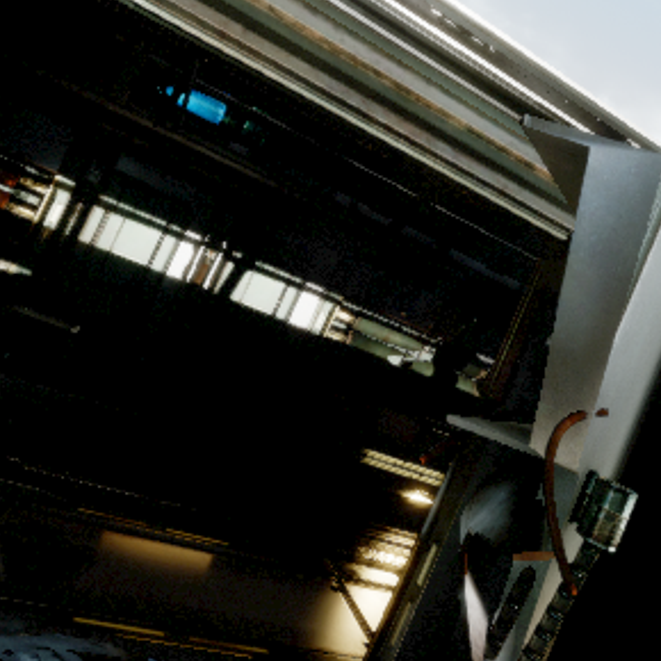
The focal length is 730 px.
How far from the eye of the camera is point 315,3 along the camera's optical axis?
2545 mm

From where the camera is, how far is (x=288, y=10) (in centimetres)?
243

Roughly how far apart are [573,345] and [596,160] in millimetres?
421

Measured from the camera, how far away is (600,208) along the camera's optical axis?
1373mm

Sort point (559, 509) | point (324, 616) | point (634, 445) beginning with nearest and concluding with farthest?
1. point (559, 509)
2. point (634, 445)
3. point (324, 616)

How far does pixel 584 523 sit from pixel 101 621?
171 inches

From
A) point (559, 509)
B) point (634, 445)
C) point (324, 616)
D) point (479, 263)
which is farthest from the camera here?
point (479, 263)

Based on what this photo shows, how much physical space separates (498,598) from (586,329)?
1370 millimetres

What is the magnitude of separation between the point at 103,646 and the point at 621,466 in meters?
3.83

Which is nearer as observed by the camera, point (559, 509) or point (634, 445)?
point (559, 509)

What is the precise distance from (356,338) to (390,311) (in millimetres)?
672

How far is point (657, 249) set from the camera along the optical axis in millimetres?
1526

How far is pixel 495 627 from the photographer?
6.30 feet

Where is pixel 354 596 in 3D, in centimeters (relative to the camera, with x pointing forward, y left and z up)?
(732, -31, -250)

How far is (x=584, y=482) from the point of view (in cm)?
186

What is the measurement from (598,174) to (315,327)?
9.66 meters

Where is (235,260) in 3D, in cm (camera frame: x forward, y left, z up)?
(1049, 121, 102)

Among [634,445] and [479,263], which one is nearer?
[634,445]

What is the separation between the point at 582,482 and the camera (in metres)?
1.83

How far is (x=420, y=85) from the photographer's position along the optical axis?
2.63 metres

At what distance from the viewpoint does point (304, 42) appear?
2.37m

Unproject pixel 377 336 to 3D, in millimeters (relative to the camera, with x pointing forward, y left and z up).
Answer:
(11301, -811, -41)
